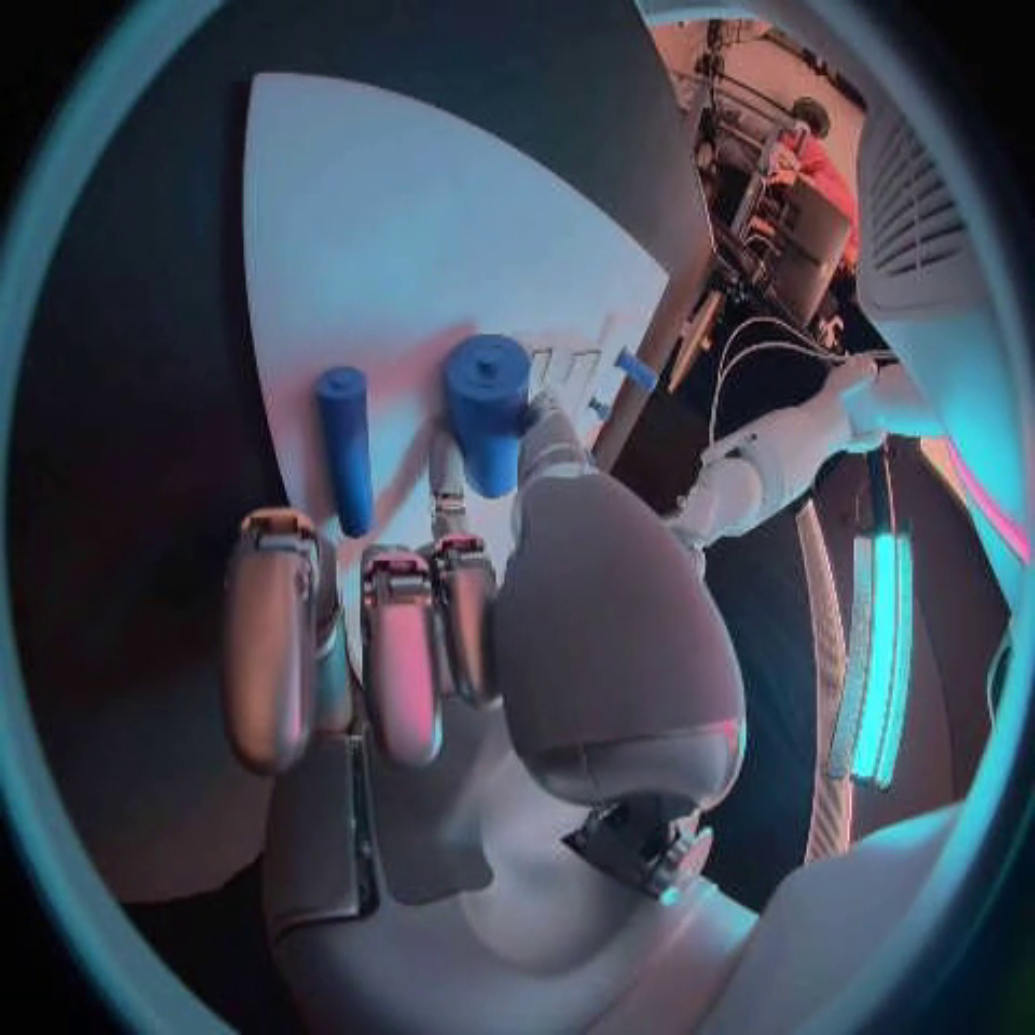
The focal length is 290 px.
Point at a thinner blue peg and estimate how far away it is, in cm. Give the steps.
Pixel: (343, 443)
Endpoints: (338, 367), (349, 535)
Size in the image = sqrt((349 - 338)**2 + (535 - 367)**2) = 168 px
Real size ~ 4.8 cm
Distance = focal length * real size / size in the image = 290 * 4.8 / 168 = 8.3 cm
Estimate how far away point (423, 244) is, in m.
0.07
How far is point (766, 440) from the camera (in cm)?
31.4
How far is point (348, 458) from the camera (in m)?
0.08
